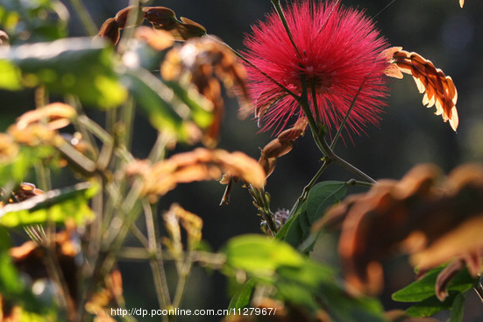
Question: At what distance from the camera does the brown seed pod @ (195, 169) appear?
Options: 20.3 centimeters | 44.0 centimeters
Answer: 44.0 centimeters

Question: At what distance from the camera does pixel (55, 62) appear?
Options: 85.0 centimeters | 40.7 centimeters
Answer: 40.7 centimeters

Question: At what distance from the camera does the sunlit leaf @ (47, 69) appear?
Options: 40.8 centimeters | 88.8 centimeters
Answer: 40.8 centimeters

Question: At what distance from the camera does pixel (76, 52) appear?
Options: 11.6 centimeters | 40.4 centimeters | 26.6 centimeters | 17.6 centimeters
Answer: 40.4 centimeters

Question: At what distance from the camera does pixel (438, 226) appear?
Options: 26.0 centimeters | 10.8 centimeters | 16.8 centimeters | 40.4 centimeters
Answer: 40.4 centimeters

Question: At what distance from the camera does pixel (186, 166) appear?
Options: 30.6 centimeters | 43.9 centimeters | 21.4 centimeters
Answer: 43.9 centimeters

